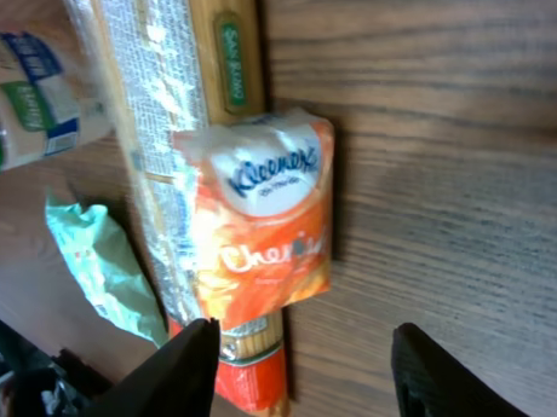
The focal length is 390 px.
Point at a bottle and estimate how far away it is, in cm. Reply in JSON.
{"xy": [11, 103], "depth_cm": 16.6}
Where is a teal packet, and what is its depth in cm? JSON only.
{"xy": [88, 235], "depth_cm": 24.7}
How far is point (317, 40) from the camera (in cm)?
13.4
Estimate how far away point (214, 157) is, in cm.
11.7
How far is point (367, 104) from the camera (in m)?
0.13
